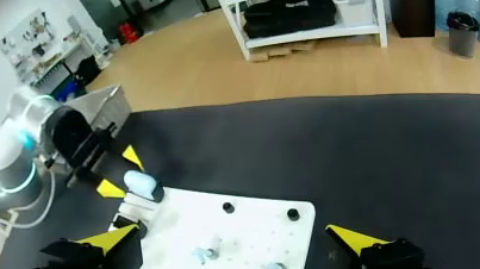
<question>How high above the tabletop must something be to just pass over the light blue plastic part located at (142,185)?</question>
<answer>57 mm</answer>
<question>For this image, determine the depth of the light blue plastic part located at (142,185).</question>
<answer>322 mm</answer>
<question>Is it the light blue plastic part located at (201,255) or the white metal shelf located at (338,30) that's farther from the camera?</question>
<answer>the white metal shelf</answer>
